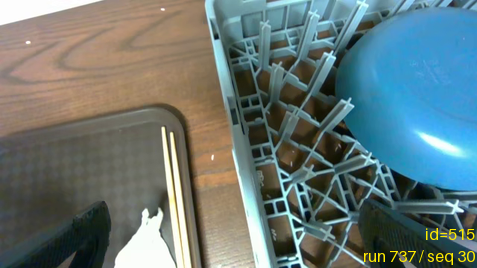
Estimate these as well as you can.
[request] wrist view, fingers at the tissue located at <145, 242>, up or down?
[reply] Down.
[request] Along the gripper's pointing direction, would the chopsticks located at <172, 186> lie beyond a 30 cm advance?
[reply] No.
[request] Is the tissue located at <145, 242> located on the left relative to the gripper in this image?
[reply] Yes.
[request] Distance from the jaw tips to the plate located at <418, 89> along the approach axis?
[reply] About 13.9 cm.
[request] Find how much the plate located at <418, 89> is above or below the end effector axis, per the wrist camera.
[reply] Up by 1.8 cm.
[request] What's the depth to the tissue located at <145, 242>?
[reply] About 28.7 cm.
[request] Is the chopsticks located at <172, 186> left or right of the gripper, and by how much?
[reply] Left by 8.0 cm.
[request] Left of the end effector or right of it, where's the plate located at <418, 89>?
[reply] Right.
